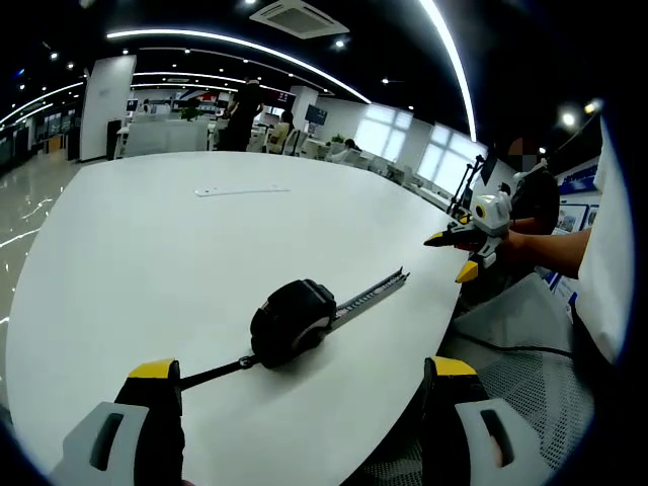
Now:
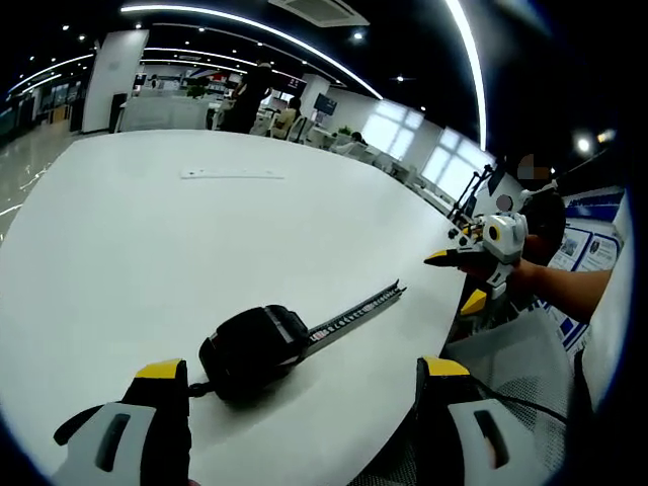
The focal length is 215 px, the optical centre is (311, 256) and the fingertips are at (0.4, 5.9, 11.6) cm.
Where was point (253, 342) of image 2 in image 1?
[297, 305]
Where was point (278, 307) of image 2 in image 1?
[310, 281]
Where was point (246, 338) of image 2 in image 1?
[291, 303]
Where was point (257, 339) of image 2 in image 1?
[299, 303]
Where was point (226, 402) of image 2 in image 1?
[271, 370]
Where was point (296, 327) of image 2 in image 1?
[326, 295]
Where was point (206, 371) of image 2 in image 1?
[252, 345]
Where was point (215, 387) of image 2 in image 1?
[260, 359]
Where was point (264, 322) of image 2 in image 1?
[304, 289]
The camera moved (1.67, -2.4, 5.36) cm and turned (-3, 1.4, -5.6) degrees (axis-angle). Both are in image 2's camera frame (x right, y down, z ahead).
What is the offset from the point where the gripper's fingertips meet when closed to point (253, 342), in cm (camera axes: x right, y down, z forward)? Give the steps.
Same point in image 1: (297, 305)
Lens distortion: too large to triangulate
Depth by eye: about 12.4 cm
Right of the camera: about -3.6 cm
Down from the camera: about 5.4 cm
From the fingertips = (right, down, depth) - fingertips = (-3.6, 5.4, 12.4) - (0.4, 5.9, 11.6) = (-4.0, -0.5, 0.8) cm
If I closed now, would that point be between the fingertips? maybe
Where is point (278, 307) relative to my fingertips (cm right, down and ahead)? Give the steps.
Same point in image 1: (310, 281)
Lens distortion: small
Corrected for the turn = (310, 281) rotated by (3, -1.4, 5.6) degrees = (303, 269)
Disparity in y = 269 - 307 = -38 px
Pixels from centre = 269 - 256 = 13 px
Depth = (focal length * move down - pixels from centre * move ahead) / disparity = (215 * (-2.4) - 13 * 5.36) / (-38) = (-516 - 69.68) / (-38) = -585.68 / (-38) = 15.4 cm
Right of the camera = (x - centre x) * depth / focal length = (278 - 311) * 15.4 / 215 = -2.4 cm
Down from the camera = (y - centre y) * depth / focal length = (307 - 256) * 15.4 / 215 = 3.7 cm
From the fingertips = (right, down, depth) - fingertips = (-2.4, 3.7, 15.4) - (0.4, 5.9, 11.6) = (-2.8, -2.2, 3.8) cm
If I closed now, would that point be between the fingertips? no
